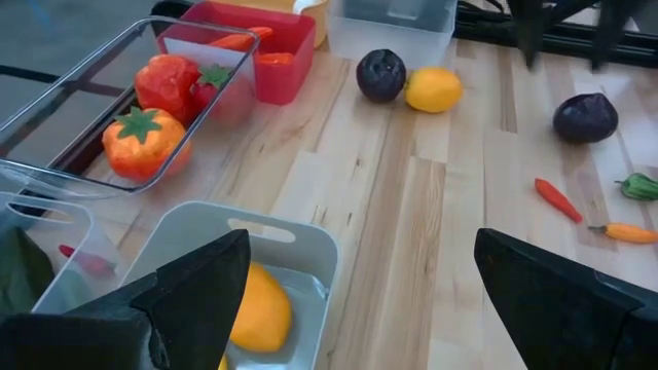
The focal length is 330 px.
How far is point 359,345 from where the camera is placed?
0.276 meters

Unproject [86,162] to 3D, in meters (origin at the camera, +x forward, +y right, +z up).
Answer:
(0.380, -0.283, 0.030)

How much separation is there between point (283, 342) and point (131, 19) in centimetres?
268.3

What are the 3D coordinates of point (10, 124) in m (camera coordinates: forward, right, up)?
(0.281, -0.273, 0.054)

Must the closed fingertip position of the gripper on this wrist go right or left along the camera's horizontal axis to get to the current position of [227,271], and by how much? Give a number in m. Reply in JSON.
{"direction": "left", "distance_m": 0.038}

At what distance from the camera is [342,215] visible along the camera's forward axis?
1.156 feet

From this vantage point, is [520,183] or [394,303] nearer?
[394,303]

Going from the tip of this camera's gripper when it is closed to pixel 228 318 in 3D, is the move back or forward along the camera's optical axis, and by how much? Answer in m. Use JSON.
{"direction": "back", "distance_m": 0.018}

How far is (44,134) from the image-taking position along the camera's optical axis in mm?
320

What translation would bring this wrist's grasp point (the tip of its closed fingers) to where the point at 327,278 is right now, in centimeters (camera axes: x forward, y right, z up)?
(18.0, -1.4, -5.9)

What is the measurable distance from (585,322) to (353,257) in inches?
10.36

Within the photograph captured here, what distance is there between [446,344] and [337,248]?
0.133 metres

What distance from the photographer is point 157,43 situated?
41.4 cm

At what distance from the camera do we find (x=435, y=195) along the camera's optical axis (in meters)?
0.369

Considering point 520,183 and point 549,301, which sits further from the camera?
point 520,183

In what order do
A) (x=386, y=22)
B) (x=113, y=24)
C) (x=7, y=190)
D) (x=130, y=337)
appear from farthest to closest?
(x=113, y=24), (x=386, y=22), (x=7, y=190), (x=130, y=337)

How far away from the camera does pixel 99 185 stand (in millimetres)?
243

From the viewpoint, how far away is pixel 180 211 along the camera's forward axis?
25.9 centimetres

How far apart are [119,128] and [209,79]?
0.353 feet

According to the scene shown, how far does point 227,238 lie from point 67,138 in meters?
0.368

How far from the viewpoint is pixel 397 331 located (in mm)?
283

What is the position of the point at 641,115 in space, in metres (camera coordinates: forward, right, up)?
(0.458, 0.428, 0.101)

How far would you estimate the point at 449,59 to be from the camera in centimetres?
52.9

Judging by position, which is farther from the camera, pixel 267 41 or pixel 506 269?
pixel 267 41

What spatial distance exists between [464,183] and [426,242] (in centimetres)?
9.4

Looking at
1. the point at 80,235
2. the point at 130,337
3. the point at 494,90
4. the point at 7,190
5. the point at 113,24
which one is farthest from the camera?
the point at 113,24

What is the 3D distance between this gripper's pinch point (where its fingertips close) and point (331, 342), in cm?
20.1
